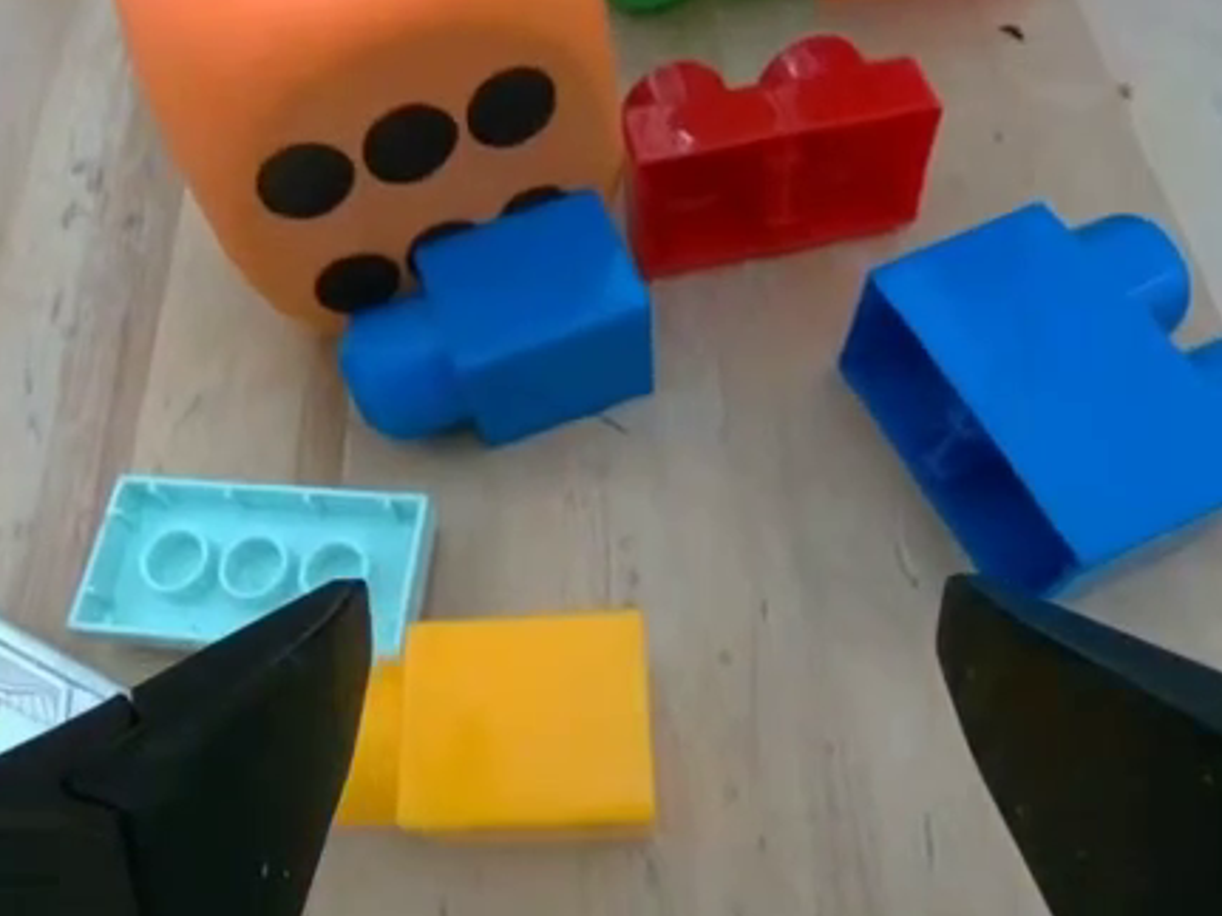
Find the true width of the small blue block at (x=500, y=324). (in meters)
0.042 meters
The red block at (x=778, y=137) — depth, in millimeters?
182 millimeters
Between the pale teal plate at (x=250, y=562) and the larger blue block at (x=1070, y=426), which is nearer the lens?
the larger blue block
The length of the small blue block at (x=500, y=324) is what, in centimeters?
5.9 centimeters
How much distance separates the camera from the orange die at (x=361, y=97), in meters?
0.148 meters
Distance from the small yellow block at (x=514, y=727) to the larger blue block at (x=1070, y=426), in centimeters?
10.2 centimeters
